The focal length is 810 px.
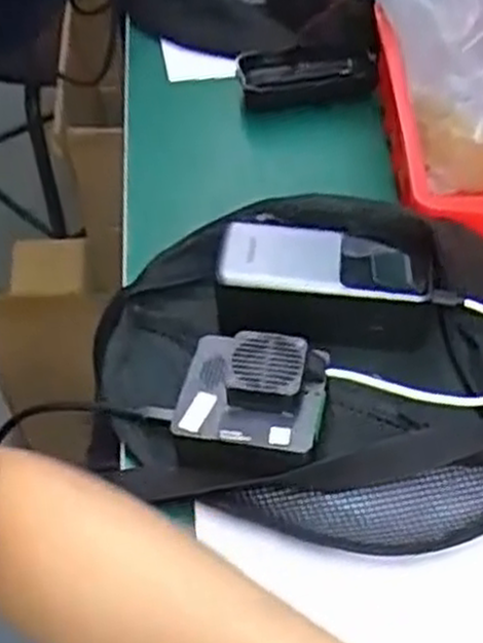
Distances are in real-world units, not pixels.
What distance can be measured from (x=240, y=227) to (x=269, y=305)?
0.059m

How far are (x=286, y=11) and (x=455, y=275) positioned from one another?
349mm

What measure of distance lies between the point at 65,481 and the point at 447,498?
0.200 metres

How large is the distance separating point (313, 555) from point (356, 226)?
0.206 m

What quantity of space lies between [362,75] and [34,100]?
0.779 metres

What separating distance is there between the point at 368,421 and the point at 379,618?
11.5 cm

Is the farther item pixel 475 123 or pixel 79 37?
pixel 79 37

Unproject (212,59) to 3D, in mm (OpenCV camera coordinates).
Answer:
(-21, -217, 732)

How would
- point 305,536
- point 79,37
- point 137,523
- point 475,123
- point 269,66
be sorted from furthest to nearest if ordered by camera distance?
point 79,37
point 269,66
point 475,123
point 305,536
point 137,523

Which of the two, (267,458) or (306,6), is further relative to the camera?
(306,6)

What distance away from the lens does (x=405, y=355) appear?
0.505 metres

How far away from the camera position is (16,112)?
1.529 metres

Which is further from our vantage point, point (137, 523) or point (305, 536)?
point (305, 536)

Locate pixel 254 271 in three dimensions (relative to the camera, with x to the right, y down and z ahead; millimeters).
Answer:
(9, -28, 493)

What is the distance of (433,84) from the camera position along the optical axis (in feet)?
1.869

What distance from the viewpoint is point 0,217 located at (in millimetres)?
1676

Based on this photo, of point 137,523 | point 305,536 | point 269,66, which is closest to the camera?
point 137,523

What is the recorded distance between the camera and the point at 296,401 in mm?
440

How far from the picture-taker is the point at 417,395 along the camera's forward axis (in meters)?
0.442

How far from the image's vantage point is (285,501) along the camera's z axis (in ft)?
1.415

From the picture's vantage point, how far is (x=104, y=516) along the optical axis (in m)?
0.354

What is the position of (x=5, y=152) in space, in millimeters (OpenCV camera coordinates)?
(-417, -296, 1610)

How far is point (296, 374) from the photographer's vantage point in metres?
0.442
